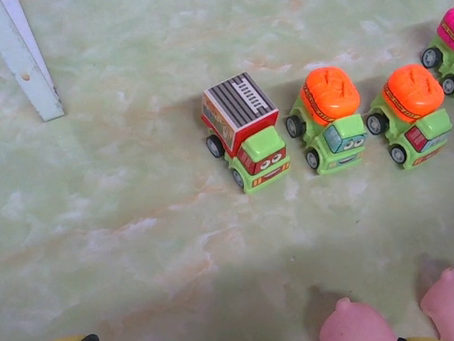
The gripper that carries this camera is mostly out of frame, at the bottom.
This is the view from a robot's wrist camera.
What 3D move, in the hand's own frame, puts the fingertips on the small pink plastic pig at (359, 339)? Answer in centimetres.
Answer: right 4.7, down 4.8 and forward 4.2
Project the fingertip-to-striped-top car at (240, 114) vector onto the approach axis: how long is it? Answer in centimetres. Digits only.
Answer: 10.7
Need the left-right offset of the striped-top car at (240, 114) wrt the fingertips. Answer in centimetres.
Answer: left 0.5
